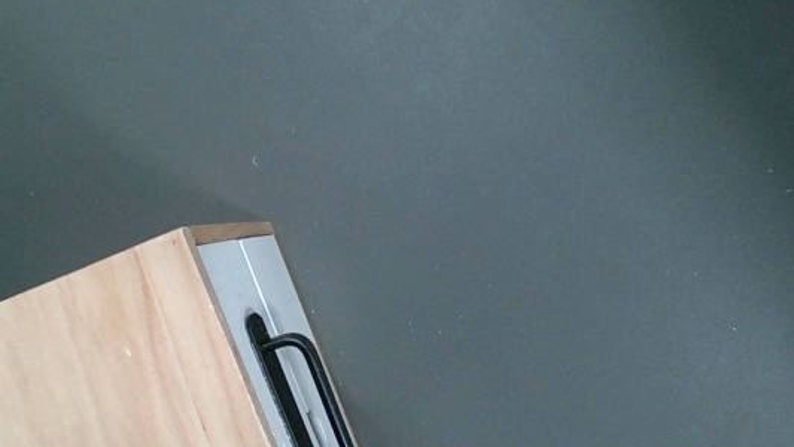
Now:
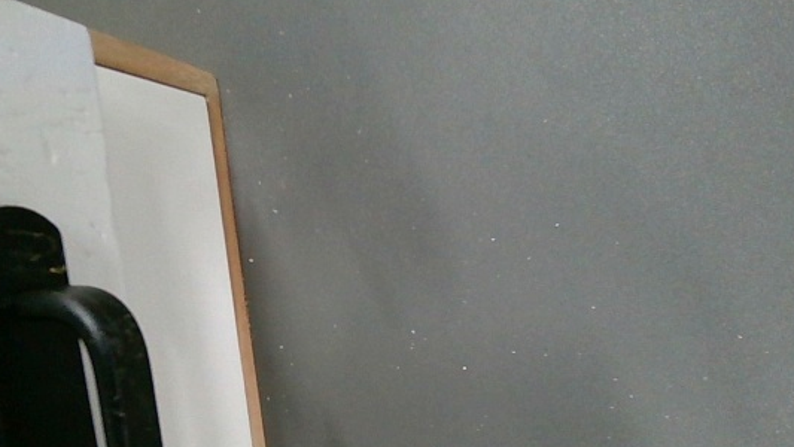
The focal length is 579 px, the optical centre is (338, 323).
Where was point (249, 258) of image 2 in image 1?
[311, 311]
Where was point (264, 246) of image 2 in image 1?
[318, 302]
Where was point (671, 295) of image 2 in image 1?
[520, 271]
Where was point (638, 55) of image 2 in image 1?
[476, 174]
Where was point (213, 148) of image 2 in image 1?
[282, 258]
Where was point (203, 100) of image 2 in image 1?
[272, 236]
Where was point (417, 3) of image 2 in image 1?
[371, 168]
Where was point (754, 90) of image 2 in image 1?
[525, 180]
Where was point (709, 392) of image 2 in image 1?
[549, 308]
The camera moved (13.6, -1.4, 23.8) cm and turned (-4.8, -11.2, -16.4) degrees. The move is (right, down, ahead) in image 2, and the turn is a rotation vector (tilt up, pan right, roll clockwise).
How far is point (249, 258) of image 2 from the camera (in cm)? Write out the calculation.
In image 1: (311, 311)
Lens distortion: small
With the camera's turn undone = (311, 311) rotated by (4.8, 11.2, 16.4) degrees = (435, 271)
Shift in x = 435 − 249 = 186 px
Pixels from centre = 435 − 338 = 97 px
Depth = (focal length × move right − pixels from centre × move ahead) ÷ shift = (579 × 13.6 − 97 × 23.8) ÷ 186 = (7874.4 − 2308.6) ÷ 186 = 5565.8 ÷ 186 = 29.9 cm
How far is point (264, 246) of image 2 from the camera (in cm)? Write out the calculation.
In image 1: (318, 302)
Lens distortion: small
With the camera's turn undone = (318, 302) rotated by (4.8, 11.2, 16.4) degrees = (445, 265)
Shift in x = 445 − 264 = 181 px
Pixels from centre = 445 − 338 = 107 px
Depth = (focal length × move right − pixels from centre × move ahead) ÷ shift = (579 × 13.6 − 107 × 23.8) ÷ 181 = (7874.4 − 2546.6) ÷ 181 = 5327.8 ÷ 181 = 29.4 cm
